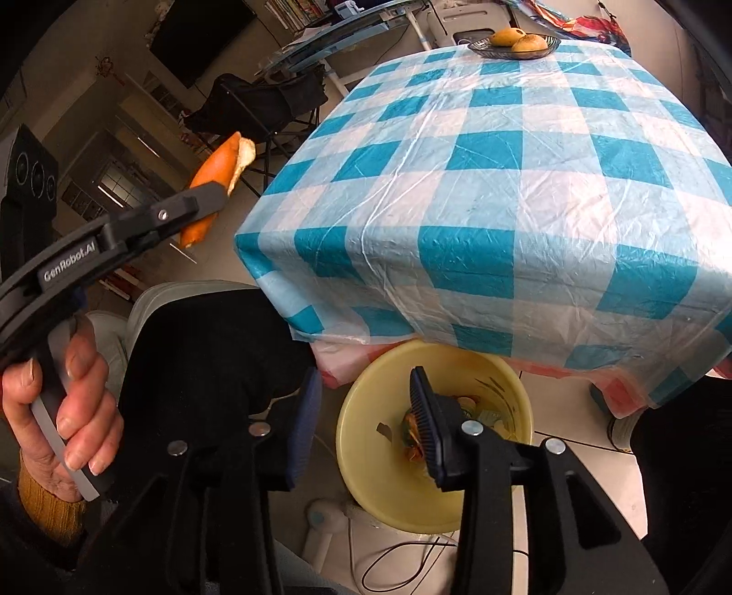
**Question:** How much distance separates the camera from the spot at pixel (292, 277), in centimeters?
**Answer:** 27.2 centimeters.

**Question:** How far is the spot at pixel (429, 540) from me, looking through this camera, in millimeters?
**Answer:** 361 millimeters.

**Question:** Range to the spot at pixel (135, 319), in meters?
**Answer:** 0.510 meters.

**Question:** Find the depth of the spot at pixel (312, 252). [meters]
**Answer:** 0.208 meters.

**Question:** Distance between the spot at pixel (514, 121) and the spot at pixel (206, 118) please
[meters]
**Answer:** 1.218 meters.

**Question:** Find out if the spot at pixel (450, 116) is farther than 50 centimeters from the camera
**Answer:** No.

